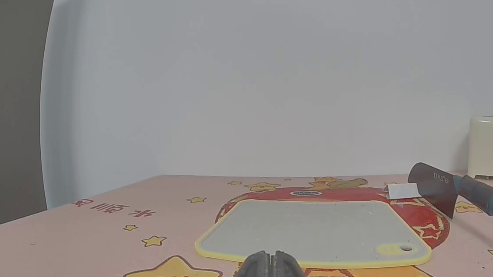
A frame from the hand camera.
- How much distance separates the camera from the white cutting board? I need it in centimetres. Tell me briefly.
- About 25.1 cm from the camera.
